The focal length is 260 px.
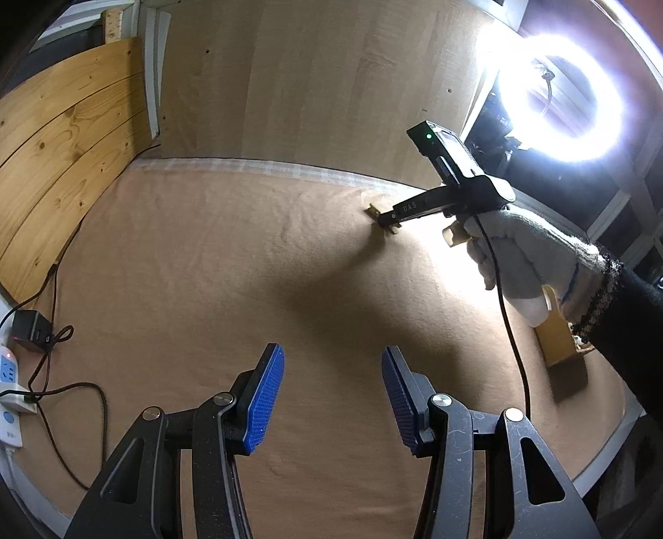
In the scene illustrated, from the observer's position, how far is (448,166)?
0.733 ft

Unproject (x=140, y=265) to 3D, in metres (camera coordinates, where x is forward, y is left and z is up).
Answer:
(0.240, 0.229, 0.021)

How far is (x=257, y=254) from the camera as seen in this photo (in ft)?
0.928

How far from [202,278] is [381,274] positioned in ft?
0.678

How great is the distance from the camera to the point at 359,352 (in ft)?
0.788

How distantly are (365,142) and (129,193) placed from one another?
1.361ft

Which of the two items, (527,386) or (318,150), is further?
(318,150)

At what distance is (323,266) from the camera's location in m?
0.292

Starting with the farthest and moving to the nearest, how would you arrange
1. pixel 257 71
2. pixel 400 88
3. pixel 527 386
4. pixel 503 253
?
pixel 400 88
pixel 257 71
pixel 527 386
pixel 503 253

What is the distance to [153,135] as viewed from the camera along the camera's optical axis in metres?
0.370

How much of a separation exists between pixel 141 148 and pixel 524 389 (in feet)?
2.518

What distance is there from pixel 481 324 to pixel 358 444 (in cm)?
21.9

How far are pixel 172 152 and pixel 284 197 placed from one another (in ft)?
0.870

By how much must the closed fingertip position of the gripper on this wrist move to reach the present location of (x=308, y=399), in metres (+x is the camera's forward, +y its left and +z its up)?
(0.075, 0.021, -0.067)

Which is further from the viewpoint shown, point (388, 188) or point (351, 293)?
point (388, 188)

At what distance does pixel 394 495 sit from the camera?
16.2 cm

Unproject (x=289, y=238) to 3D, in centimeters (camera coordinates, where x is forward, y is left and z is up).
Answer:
(30.7, 5.3, 5.4)

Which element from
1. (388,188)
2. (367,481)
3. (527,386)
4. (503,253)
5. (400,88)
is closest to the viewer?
(367,481)

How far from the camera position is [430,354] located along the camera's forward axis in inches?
9.94

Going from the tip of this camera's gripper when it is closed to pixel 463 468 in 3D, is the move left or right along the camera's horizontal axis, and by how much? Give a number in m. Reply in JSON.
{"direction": "right", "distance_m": 0.033}

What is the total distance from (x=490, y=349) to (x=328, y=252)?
9.48 inches

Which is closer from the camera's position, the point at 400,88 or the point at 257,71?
the point at 257,71

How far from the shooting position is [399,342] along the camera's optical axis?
255mm

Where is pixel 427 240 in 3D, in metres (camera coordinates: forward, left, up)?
(0.359, -0.141, 0.062)

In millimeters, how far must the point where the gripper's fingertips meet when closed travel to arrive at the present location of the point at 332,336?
116

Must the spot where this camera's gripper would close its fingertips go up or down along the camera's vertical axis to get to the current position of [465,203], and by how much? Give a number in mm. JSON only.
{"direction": "up", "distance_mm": 113}

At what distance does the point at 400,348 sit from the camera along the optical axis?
25.1cm
